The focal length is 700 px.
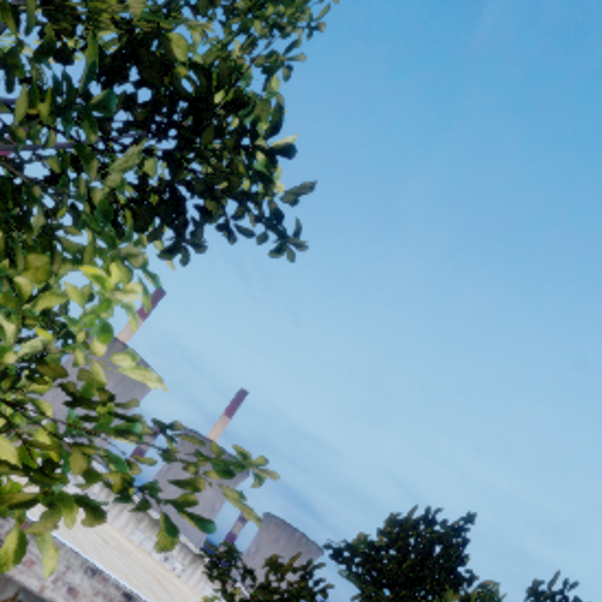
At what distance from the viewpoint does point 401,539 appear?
34.3 ft

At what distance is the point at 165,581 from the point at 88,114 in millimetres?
15180

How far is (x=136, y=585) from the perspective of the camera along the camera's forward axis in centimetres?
1201

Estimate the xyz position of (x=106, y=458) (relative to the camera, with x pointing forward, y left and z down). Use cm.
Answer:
(218, 62, 49)

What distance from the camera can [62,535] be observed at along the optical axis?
34.3ft

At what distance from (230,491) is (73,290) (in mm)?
1297

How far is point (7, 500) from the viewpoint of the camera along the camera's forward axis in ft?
5.81

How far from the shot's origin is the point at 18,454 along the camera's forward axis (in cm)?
275

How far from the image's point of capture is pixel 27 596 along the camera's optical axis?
1323 cm

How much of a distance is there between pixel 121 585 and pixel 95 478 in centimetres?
1028

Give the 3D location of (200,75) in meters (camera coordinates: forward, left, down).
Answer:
(3.85, 0.58, -1.27)

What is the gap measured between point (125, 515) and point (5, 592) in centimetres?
2706

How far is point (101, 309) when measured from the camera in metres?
3.09

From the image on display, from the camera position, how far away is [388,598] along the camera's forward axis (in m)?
9.83

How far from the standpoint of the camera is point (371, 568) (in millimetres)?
9442

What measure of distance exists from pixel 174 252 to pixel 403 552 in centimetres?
700

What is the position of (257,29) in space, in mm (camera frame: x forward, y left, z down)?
(4683, 316, -1846)

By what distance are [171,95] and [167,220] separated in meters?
0.99
